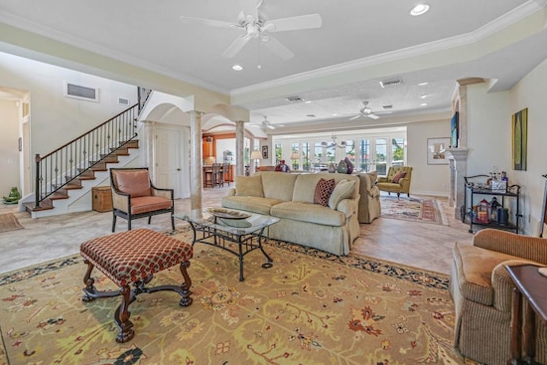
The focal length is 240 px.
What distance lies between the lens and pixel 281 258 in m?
2.93

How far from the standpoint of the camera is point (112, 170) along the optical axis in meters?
4.25

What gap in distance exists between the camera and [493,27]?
8.80ft

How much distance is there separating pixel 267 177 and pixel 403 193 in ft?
17.7

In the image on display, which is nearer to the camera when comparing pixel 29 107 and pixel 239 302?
pixel 239 302

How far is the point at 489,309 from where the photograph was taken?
1383 mm

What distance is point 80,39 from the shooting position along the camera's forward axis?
3.10 m

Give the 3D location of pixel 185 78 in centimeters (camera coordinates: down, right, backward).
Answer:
(-194, -163, -446)

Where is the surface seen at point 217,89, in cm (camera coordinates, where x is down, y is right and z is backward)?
(-202, -119, -518)

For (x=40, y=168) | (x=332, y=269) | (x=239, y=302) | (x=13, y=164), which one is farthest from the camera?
(x=13, y=164)

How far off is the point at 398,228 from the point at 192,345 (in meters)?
3.68

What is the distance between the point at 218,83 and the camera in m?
4.85

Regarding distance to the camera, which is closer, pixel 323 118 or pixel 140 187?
pixel 140 187

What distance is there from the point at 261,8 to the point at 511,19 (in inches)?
105

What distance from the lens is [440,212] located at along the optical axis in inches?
213

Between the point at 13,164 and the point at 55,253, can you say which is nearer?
the point at 55,253

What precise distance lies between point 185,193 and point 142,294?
18.5 feet

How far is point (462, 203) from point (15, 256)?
22.5ft

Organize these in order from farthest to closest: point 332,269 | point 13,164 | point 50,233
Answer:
point 13,164, point 50,233, point 332,269

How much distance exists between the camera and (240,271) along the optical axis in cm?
240

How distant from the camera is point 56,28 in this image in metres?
2.85

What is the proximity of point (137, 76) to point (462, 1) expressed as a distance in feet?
13.9

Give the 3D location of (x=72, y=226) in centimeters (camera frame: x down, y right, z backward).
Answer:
(75, -351, -436)
